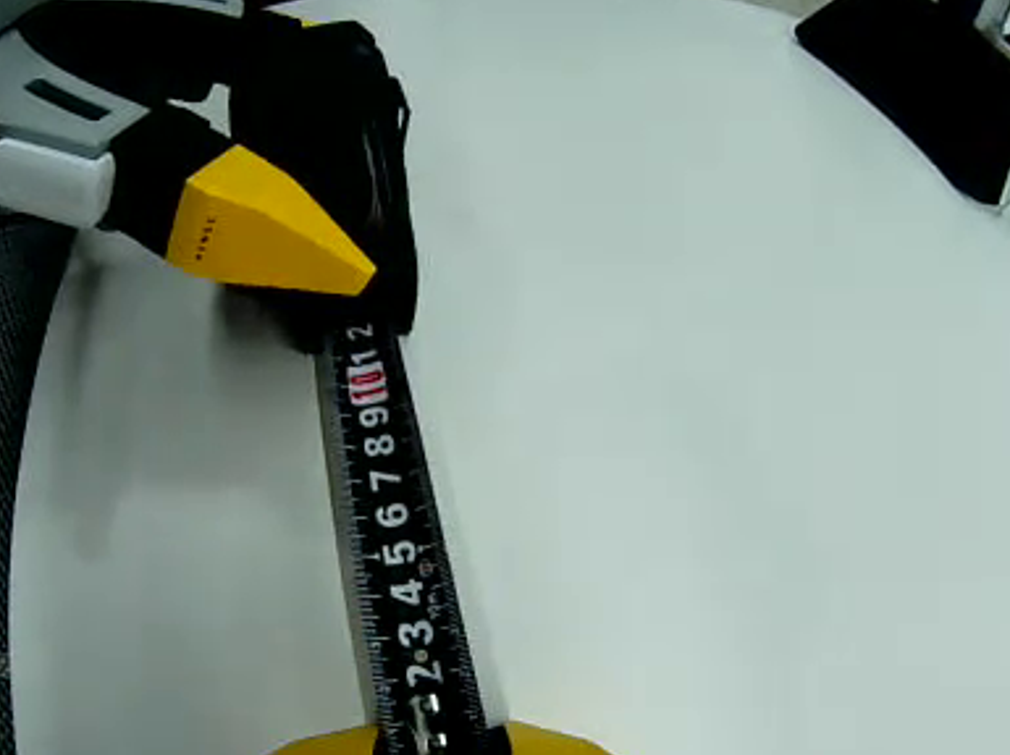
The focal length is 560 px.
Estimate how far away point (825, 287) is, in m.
0.186
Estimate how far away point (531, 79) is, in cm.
24.8
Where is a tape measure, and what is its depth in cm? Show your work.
Position in the image: (397, 572)
Edges: (342, 558), (442, 535)
Span in pixels = sqrt((442 - 342)^2 + (558 - 535)^2) = 103 px
True span: about 2.3 cm
Distance from the camera = focal length * true span / span in pixels = 560 * 2.3 / 103 = 12.5 cm
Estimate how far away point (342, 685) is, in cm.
13.3
